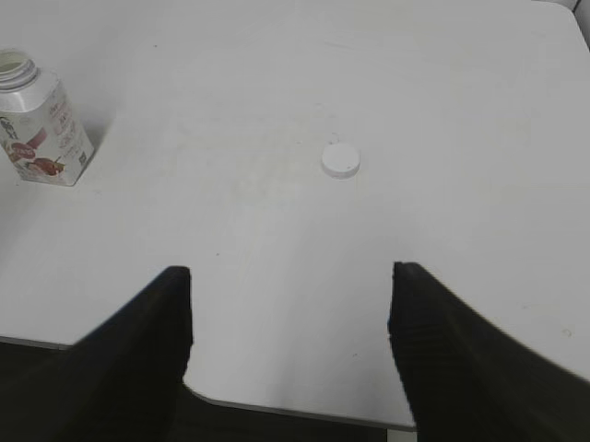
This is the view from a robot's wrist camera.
Operator: The spot at (281, 337) — depth? (in inches)
Robot: 13.9 in.
Operator: please estimate depth for the cap at (340, 160)
(in inches)
(Use can't see it if it's out of view.)
Robot: 18.1 in.
